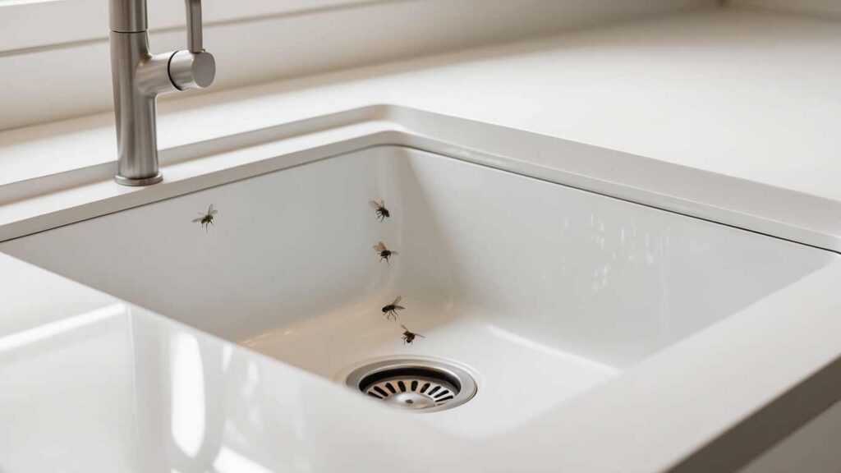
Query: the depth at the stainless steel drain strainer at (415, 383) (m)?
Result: 1.42 meters
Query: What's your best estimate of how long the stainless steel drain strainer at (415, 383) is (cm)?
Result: 11 centimeters
